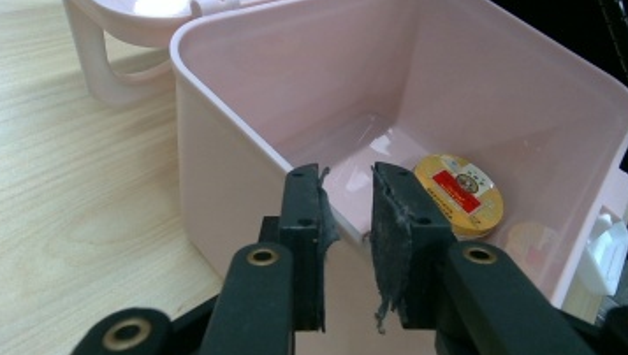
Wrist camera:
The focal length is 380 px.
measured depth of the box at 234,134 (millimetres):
127
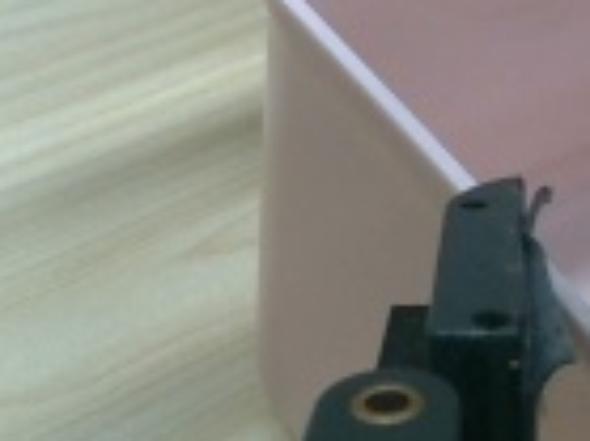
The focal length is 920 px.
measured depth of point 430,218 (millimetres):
126
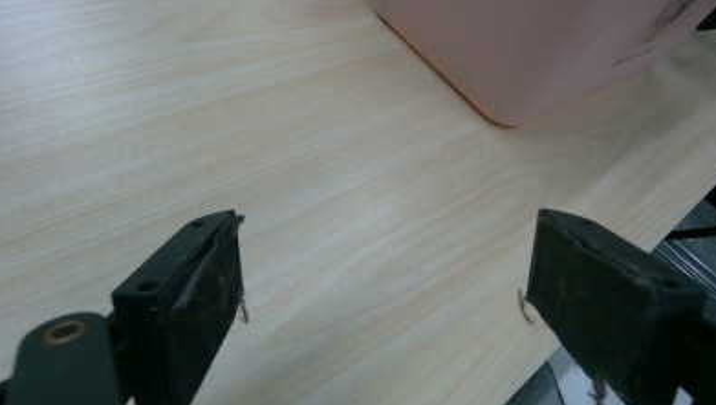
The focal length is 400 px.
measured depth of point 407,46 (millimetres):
274
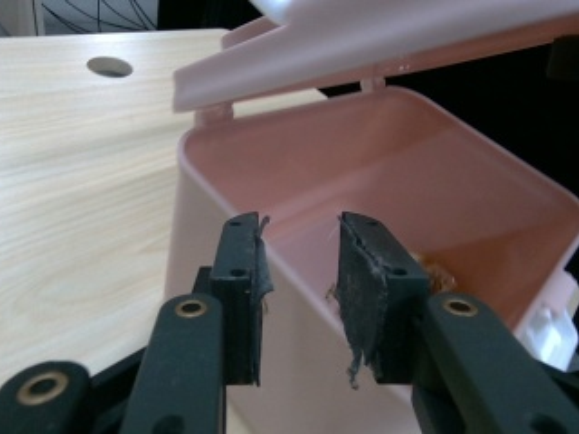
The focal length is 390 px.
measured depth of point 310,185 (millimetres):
310
